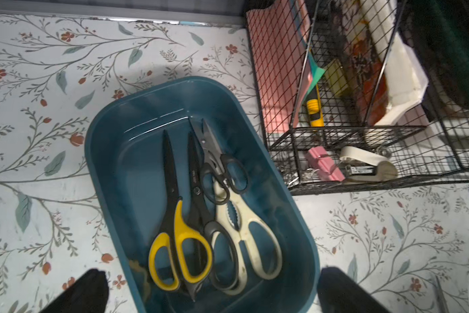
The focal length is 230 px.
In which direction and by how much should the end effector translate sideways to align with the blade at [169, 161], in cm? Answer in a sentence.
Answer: I'd say 5.0cm to the left.
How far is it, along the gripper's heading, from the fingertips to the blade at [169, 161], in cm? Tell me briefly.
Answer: About 18.0cm.
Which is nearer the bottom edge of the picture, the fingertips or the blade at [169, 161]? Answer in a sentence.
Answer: The fingertips are nearer the bottom of the picture than the blade at [169, 161].
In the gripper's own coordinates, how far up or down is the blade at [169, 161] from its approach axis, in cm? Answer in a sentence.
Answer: Go 4.7cm down.
